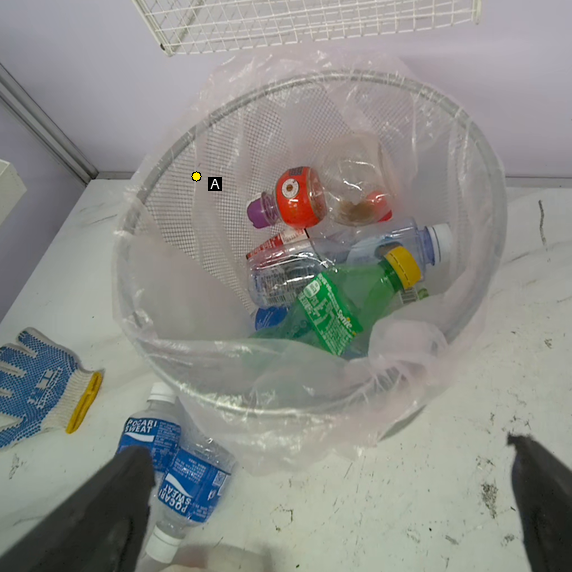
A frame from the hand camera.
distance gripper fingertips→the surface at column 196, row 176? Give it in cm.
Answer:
27.6
